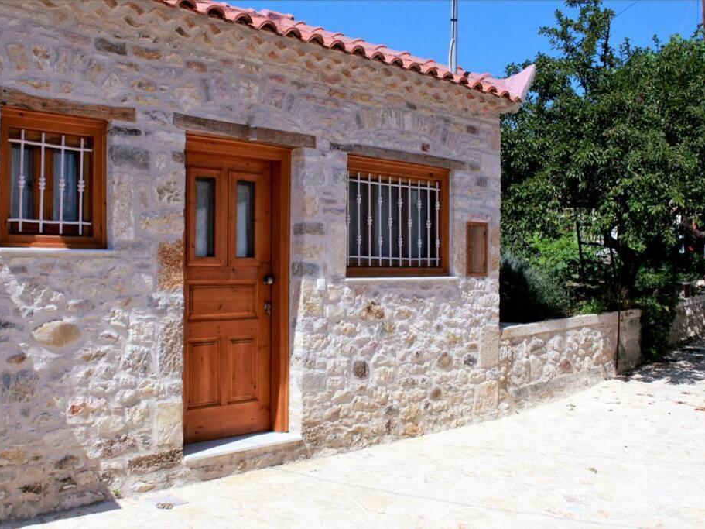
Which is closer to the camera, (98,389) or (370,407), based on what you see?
(98,389)

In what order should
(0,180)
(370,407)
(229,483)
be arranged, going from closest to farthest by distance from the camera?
(0,180) → (229,483) → (370,407)

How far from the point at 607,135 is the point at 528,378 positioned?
3134 mm

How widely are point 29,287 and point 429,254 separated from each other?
3.71m

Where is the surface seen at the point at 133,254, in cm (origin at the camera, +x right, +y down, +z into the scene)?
(-144, -7, 440)

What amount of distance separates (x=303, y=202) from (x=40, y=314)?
213 cm

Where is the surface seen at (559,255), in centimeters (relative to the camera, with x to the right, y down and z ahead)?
(411, -18, 1335)

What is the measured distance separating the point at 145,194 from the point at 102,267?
0.57 metres

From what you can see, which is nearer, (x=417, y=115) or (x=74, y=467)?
(x=74, y=467)

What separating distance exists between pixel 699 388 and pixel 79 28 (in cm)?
823

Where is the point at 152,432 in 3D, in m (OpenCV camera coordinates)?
(-1.34, 1.12, 4.46)

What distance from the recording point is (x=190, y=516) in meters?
4.05

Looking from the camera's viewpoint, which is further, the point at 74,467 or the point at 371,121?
the point at 371,121

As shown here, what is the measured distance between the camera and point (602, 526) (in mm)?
4221

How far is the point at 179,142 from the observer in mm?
4613

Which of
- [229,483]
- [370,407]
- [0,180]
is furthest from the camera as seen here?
[370,407]

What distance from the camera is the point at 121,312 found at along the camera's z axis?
4340 mm

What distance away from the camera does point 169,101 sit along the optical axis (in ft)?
15.0

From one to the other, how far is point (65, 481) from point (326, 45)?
352 centimetres

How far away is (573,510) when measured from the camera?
14.7ft

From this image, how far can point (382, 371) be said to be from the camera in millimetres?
5844

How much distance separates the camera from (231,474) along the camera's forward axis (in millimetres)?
4852

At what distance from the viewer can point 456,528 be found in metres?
4.10
